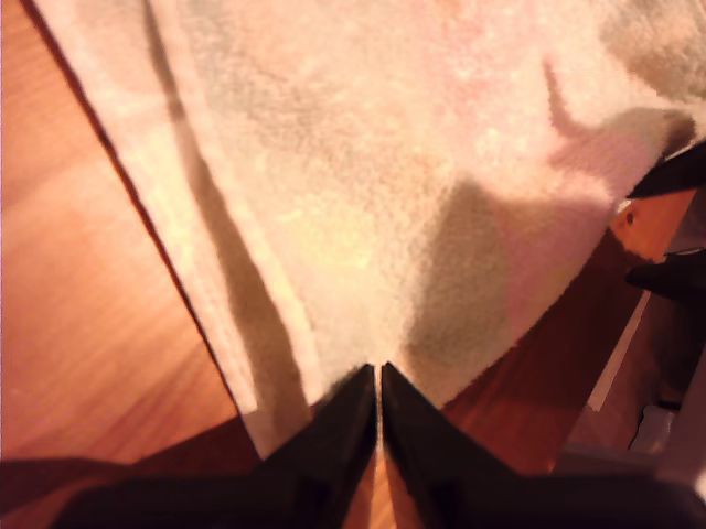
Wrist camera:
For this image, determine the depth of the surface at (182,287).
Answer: 4.5 inches
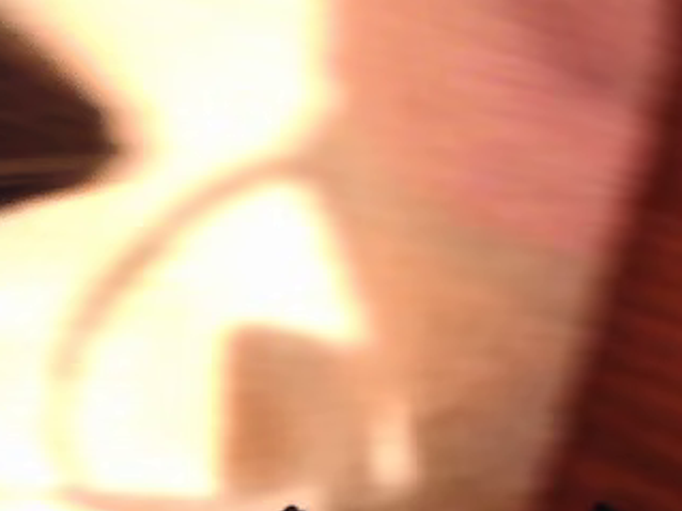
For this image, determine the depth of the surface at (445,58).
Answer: 4.9 inches
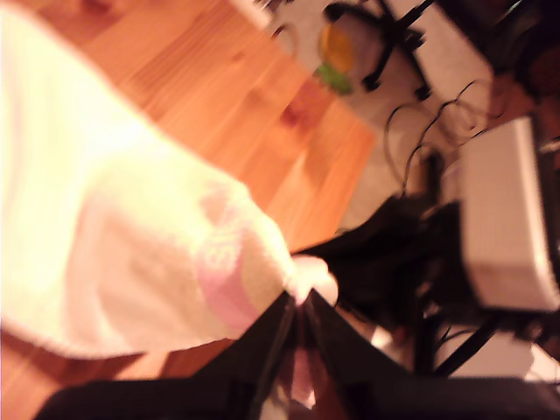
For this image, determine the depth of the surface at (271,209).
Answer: 16.1 inches
